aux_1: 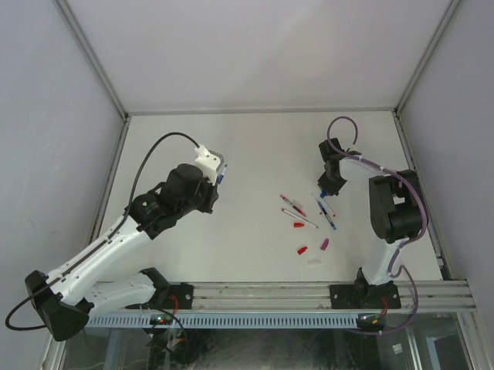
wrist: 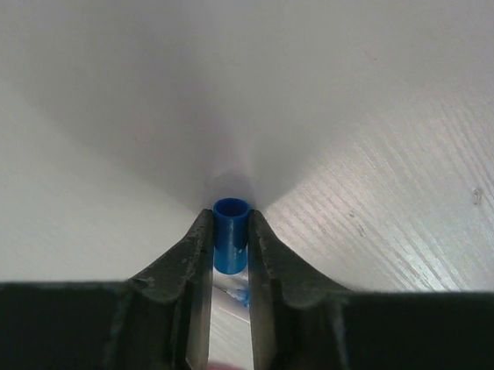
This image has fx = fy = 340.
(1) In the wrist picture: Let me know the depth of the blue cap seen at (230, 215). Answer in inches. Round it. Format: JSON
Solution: {"answer_in": 6}
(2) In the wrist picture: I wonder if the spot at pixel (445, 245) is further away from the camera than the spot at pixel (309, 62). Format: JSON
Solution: {"answer": true}
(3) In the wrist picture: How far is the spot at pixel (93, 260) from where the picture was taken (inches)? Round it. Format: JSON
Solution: {"answer_in": 7}
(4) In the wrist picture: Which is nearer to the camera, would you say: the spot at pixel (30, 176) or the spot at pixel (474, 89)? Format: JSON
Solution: {"answer": "spot at pixel (474, 89)"}
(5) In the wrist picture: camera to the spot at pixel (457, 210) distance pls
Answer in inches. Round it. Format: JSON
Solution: {"answer_in": 6}
